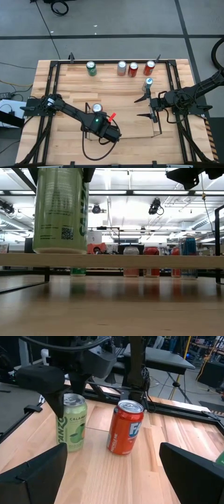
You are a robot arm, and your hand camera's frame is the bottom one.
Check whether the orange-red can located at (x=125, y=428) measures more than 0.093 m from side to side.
no
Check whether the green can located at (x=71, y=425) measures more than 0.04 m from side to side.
yes
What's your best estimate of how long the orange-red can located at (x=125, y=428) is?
0.128 m
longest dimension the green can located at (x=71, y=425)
0.125 m
